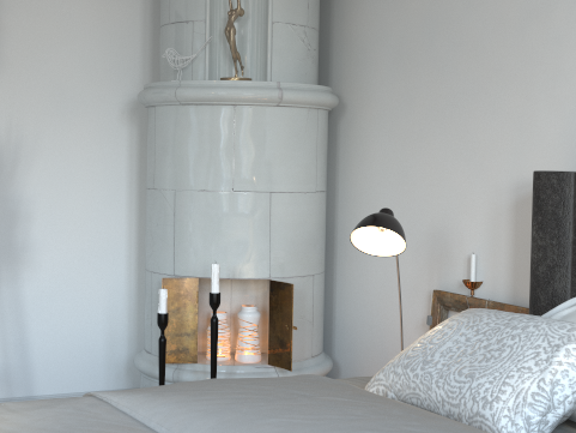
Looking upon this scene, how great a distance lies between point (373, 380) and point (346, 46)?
213 centimetres

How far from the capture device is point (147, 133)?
4081 millimetres

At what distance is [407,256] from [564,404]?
1840mm

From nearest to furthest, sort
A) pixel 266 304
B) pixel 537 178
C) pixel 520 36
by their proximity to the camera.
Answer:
pixel 537 178 < pixel 520 36 < pixel 266 304

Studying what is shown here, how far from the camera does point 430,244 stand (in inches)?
147

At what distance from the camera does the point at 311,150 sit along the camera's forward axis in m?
3.97

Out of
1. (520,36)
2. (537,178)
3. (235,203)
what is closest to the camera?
(537,178)

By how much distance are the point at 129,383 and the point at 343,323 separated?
952mm

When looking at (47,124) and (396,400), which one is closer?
(396,400)

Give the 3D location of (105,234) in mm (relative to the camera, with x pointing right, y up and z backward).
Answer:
(-758, -75, -4391)

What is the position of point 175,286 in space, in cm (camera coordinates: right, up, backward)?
(-41, -25, -385)

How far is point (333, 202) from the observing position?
4.34 metres

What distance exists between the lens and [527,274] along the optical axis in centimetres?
328

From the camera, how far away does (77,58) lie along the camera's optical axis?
429 centimetres

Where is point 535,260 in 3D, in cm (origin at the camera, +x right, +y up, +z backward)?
(69, -12, -300)

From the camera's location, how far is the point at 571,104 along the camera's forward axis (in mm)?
3103

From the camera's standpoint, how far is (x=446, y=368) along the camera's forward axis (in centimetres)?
219

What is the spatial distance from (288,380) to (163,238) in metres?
1.70

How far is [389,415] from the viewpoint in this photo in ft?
6.20

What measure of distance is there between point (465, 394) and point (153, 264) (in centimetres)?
210

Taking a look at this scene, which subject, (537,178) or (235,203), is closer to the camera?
(537,178)

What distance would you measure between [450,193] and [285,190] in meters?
0.62

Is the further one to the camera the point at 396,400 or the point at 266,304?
the point at 266,304
